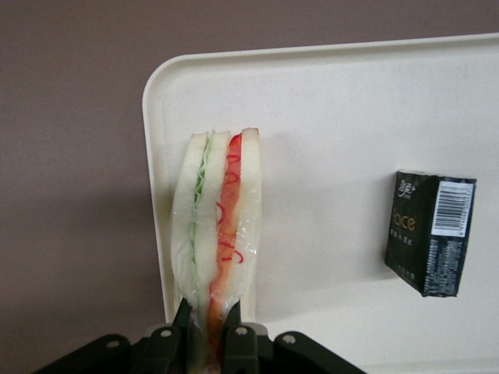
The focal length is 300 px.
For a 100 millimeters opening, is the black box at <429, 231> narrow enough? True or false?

true

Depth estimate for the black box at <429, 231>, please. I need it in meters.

~0.177 meters

